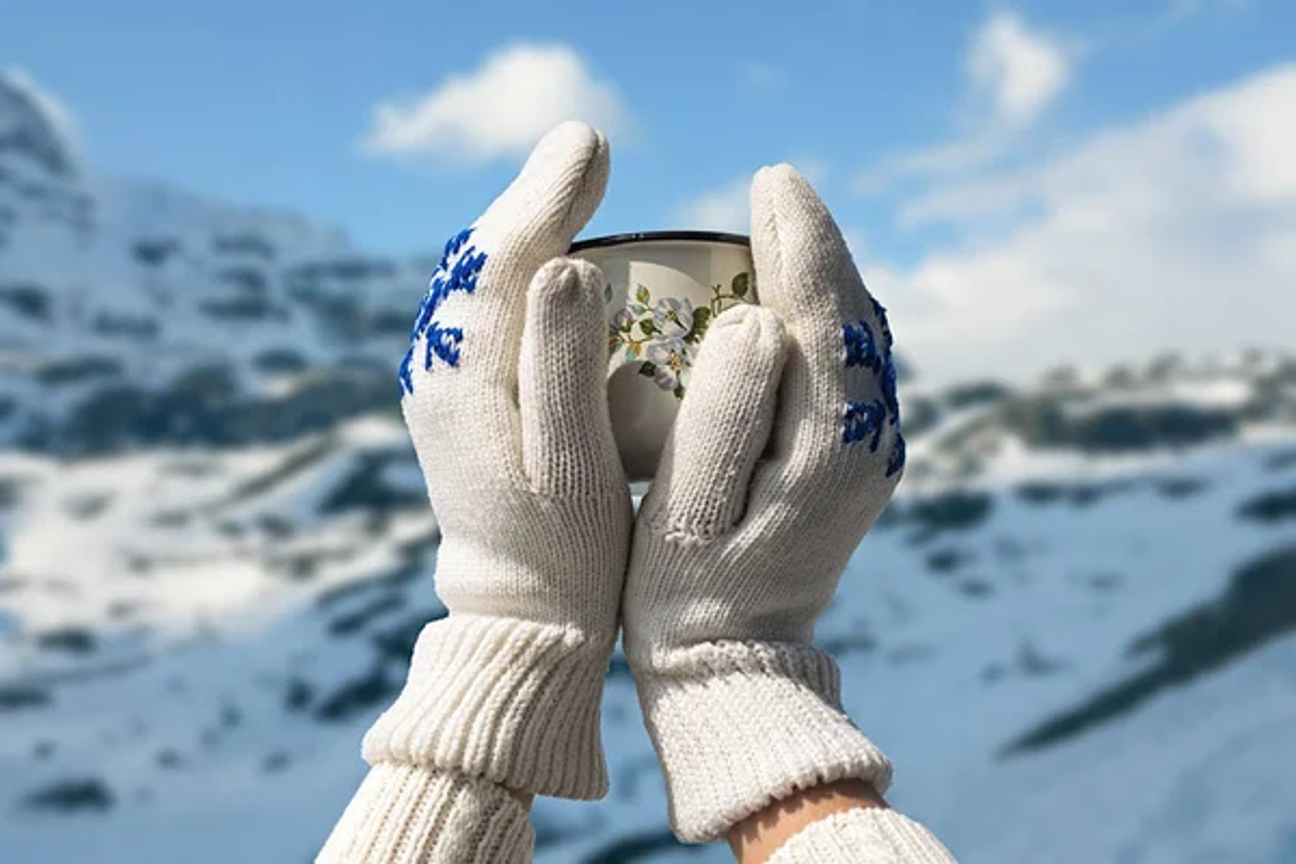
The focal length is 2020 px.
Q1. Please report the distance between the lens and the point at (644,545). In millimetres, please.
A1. About 817 millimeters

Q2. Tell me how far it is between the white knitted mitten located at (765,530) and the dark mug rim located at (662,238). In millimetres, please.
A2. About 123 millimeters

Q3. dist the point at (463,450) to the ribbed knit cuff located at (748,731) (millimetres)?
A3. About 160 millimeters

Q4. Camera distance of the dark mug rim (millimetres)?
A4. About 804 millimeters

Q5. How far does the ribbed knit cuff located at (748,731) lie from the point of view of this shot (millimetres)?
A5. About 771 millimeters

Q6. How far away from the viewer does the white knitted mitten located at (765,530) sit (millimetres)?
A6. About 802 millimeters

